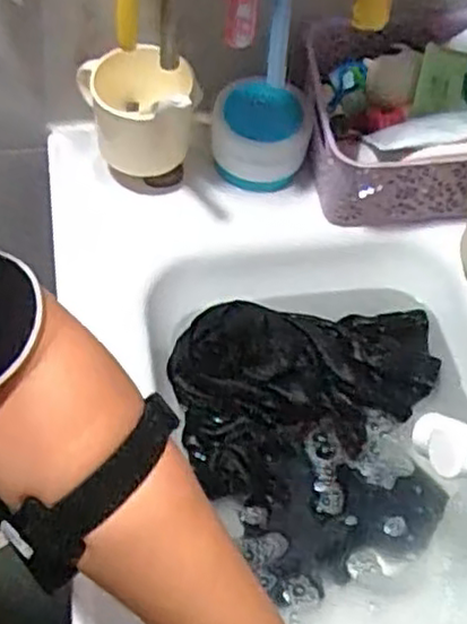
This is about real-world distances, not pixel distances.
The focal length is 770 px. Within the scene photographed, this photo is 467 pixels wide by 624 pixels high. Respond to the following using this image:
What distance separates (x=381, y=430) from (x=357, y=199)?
19.9 centimetres

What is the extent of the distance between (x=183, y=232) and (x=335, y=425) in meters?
0.220

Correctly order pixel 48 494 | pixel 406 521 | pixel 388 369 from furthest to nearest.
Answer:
pixel 388 369 → pixel 406 521 → pixel 48 494

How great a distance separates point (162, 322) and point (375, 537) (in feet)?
0.845

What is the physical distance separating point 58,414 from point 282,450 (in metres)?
0.331

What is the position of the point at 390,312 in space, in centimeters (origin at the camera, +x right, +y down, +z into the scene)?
(14.6, 0.0, 73.0)

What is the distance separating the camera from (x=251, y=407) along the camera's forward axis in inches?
25.59

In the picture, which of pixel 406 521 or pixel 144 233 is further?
pixel 144 233

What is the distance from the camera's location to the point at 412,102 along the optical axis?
685 millimetres

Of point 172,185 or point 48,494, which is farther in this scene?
point 172,185

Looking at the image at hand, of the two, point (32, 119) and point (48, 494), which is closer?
point (48, 494)

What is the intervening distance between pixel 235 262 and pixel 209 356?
0.333ft

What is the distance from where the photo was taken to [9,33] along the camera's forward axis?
2.185 feet

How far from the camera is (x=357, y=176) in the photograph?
0.638 m

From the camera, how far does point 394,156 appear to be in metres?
0.616

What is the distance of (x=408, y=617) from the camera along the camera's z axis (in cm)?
59.9

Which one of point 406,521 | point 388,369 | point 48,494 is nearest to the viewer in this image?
point 48,494

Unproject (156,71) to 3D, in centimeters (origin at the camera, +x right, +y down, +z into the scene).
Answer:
(-6.5, -20.2, 63.6)

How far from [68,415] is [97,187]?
1.358 feet

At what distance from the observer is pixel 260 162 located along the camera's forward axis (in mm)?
689

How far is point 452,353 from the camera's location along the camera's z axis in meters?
0.728

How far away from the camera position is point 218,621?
1.149 ft

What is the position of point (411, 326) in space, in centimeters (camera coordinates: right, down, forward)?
(16.5, 1.2, 72.9)
